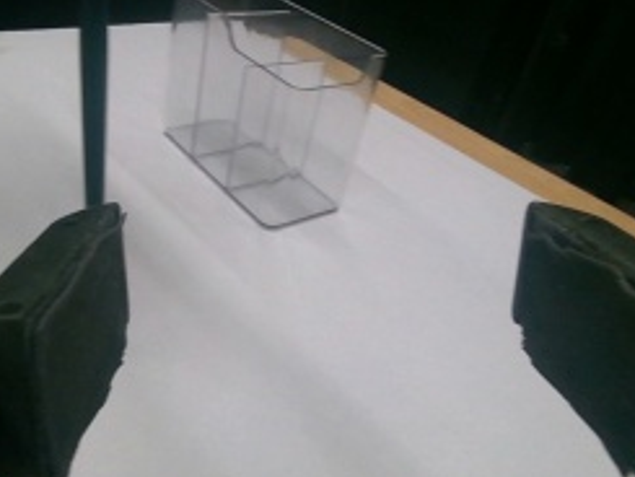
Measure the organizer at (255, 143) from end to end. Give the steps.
Actual size ~ 12.3 cm
Edge pixels: (230, 192), (287, 0)
Size in the image = sqrt((287 - 230)**2 + (192 - 0)**2) = 200 px
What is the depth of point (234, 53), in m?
0.300
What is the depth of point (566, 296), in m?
0.084
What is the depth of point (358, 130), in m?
0.313
